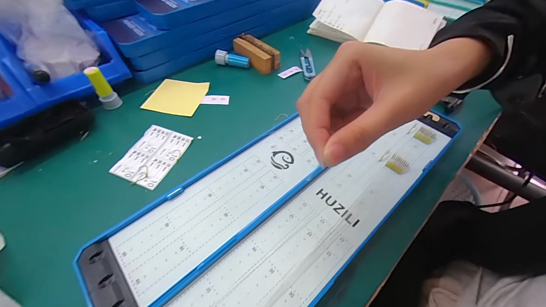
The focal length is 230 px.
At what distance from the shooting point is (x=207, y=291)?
0.205m

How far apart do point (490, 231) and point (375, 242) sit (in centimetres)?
17.3

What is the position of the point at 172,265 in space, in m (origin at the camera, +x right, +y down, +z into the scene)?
(-0.093, 0.104, 0.218)

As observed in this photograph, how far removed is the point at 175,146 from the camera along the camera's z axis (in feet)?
1.023

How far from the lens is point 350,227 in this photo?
9.55 inches

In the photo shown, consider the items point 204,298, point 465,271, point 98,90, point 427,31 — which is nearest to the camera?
point 204,298

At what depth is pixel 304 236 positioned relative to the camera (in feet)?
0.776

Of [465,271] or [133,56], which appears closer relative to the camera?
[465,271]

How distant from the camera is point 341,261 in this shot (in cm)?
22.1

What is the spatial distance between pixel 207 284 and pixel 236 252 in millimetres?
36

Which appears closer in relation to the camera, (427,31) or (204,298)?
(204,298)

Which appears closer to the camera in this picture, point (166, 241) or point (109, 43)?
point (166, 241)

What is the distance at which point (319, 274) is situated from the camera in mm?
214

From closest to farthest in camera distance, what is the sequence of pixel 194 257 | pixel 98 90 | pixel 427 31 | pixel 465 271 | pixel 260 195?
pixel 194 257, pixel 260 195, pixel 465 271, pixel 98 90, pixel 427 31

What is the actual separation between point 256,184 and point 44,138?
269mm

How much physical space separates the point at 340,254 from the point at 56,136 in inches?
14.45

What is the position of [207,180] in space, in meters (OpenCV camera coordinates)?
(-0.077, 0.031, 0.275)

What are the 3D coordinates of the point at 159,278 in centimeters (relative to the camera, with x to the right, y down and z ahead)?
(-10.2, 11.3, 21.0)

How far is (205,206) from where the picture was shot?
0.255 meters

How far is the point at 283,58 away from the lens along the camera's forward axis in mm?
535

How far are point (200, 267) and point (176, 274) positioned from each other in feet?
0.077

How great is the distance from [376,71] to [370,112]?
0.095 ft

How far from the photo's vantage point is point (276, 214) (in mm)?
251
